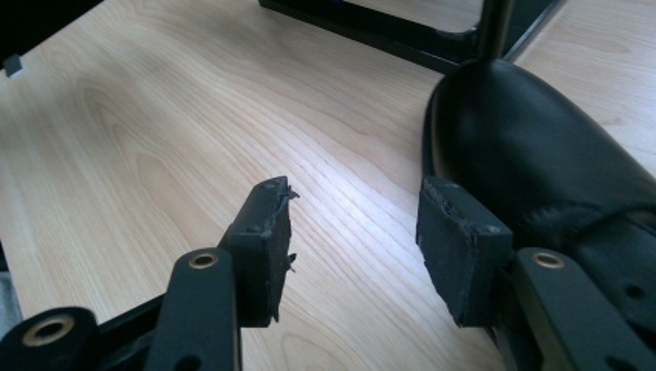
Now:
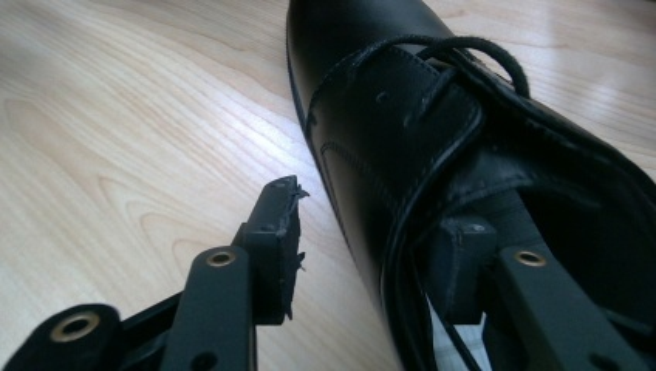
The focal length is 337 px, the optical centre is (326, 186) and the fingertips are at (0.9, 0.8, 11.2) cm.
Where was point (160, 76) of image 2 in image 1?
[280, 150]
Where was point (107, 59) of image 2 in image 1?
[231, 126]
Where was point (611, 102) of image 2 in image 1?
out of view
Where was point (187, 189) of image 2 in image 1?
[302, 278]
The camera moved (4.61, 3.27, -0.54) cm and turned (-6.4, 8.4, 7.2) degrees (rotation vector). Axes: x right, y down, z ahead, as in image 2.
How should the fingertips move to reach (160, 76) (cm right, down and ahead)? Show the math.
Same point in image 1: (280, 150)
Lens distortion: small
With the camera's turn undone = (280, 150) rotated by (6.4, -8.4, -7.2) degrees = (220, 119)
Disparity in x = 220 - 160 = 60 px
Pixels from centre = 220 - 326 = -106 px
Depth = (focal length × move right - pixels from centre × move ahead) / disparity = (337 × 4.61 - (-106) × (-0.54)) / 60 = (1553.57 - 57.24) / 60 = 1496.33 / 60 = 24.9 cm
Right of the camera = (x - centre x) × depth / focal length = (160 - 326) × 24.9 / 337 = -12.3 cm
Down from the camera = (y - centre y) × depth / focal length = (76 - 186) × 24.9 / 337 = -8.1 cm
Offset = (right, down, depth) - fingertips = (-12.3, -8.1, 24.9) - (0.9, 0.8, 11.2) = (-13.2, -8.9, 13.7) cm
Between the fingers? no
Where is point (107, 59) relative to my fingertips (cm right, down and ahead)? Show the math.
Same point in image 1: (231, 126)
Lens distortion: small
With the camera's turn undone = (231, 126) rotated by (6.4, -8.4, -7.2) degrees = (162, 98)
Disparity in x = 162 - 107 = 55 px
Pixels from centre = 162 - 326 = -164 px
Depth = (focal length × move right - pixels from centre × move ahead) / disparity = (337 × 4.61 - (-164) × (-0.54)) / 55 = (1553.57 - 88.56) / 55 = 1465.01 / 55 = 26.6 cm
Right of the camera ≈ -17.5 cm
Down from the camera ≈ -10.1 cm
Offset = (right, down, depth) - fingertips = (-17.5, -10.1, 26.6) - (0.9, 0.8, 11.2) = (-18.4, -10.9, 15.4) cm
Between the fingers? no
